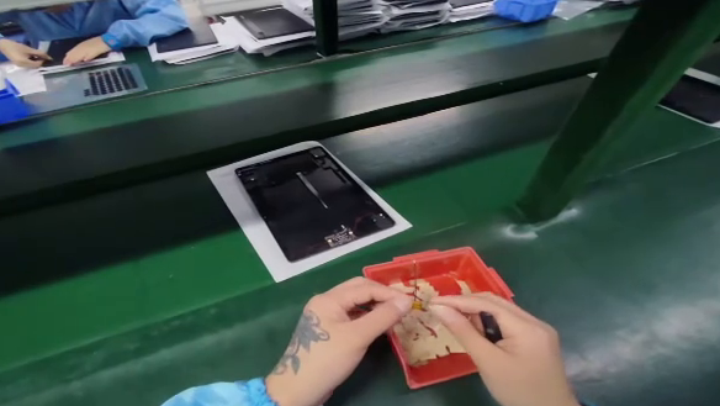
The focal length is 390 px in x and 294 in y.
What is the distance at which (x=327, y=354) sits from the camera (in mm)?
289

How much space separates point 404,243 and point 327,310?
23.5 cm

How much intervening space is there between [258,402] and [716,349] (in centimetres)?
45.1

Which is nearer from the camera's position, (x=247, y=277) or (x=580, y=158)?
(x=580, y=158)

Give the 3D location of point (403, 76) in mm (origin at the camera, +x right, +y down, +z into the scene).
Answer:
(120, -464, 1046)

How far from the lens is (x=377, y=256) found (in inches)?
20.04

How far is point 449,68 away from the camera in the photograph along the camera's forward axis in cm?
107.7

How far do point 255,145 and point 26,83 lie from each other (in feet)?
2.294

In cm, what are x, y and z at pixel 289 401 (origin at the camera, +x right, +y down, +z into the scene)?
(-4.8, 17.2, 28.1)

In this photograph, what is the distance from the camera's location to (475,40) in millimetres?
1075

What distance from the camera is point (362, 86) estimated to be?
40.25 inches

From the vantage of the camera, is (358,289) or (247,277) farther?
(247,277)

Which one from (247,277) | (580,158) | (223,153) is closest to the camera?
(580,158)

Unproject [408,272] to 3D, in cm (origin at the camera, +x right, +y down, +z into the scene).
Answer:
(5.5, 10.5, 48.4)

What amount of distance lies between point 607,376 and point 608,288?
12.6 cm

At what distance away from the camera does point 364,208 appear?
0.567 metres

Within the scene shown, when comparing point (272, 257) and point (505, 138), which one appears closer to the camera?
point (272, 257)

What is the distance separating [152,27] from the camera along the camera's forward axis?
0.951 meters

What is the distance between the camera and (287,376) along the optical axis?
0.944ft

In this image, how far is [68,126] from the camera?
76.1 centimetres

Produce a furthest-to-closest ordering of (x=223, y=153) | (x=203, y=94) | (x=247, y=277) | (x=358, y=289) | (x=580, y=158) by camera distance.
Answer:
(x=203, y=94), (x=223, y=153), (x=247, y=277), (x=580, y=158), (x=358, y=289)

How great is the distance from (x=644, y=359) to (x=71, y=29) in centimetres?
153.7

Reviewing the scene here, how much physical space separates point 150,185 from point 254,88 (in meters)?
0.461
